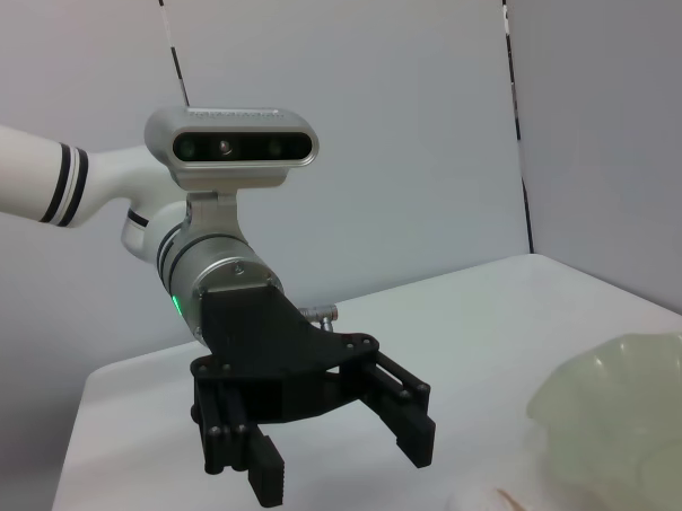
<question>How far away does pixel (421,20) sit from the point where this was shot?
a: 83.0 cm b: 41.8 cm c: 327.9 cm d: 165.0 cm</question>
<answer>a</answer>
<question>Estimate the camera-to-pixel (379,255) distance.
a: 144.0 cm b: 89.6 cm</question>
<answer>b</answer>
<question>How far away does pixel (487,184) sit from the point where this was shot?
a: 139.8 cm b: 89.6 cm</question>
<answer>b</answer>
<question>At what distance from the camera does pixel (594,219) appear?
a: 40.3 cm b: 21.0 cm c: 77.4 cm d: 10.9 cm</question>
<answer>c</answer>
